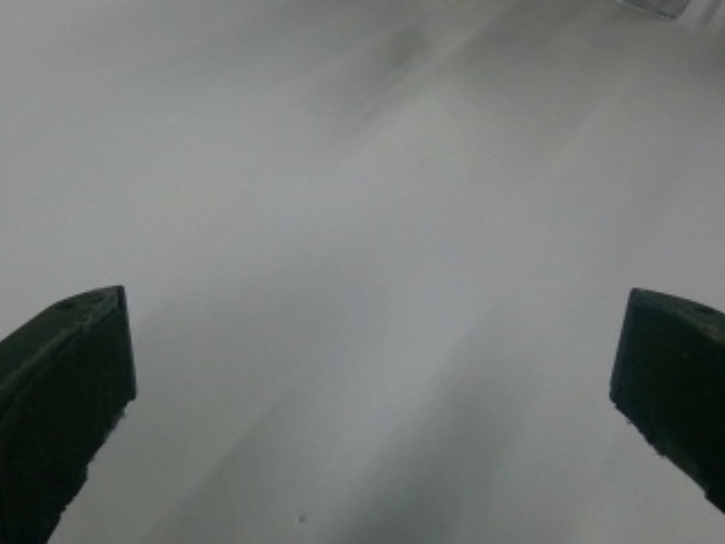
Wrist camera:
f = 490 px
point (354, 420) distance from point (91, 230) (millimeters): 110
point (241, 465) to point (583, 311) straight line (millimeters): 122
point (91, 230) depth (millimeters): 164
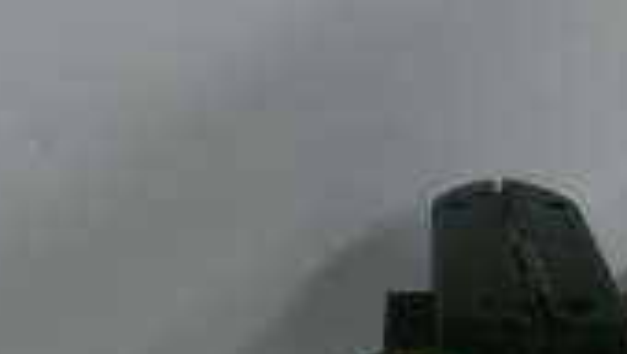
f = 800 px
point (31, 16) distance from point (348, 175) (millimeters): 66
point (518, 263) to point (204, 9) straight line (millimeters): 83
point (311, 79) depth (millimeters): 137
